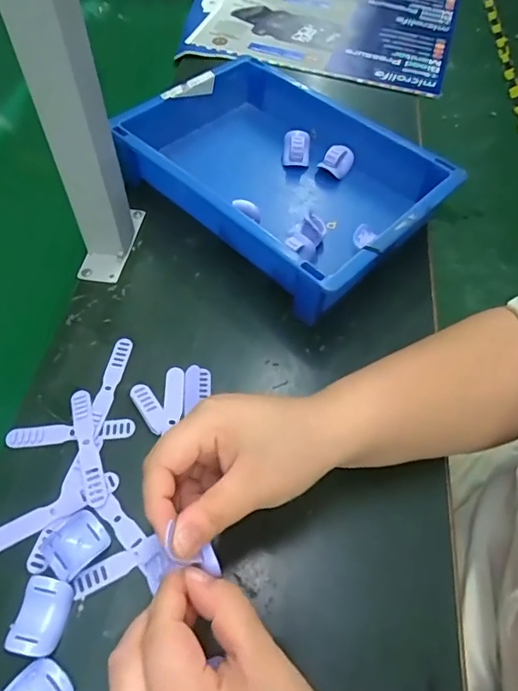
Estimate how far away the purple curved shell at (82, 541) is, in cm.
33.1
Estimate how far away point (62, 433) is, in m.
0.37
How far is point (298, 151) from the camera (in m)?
0.54
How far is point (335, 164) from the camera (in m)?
0.53
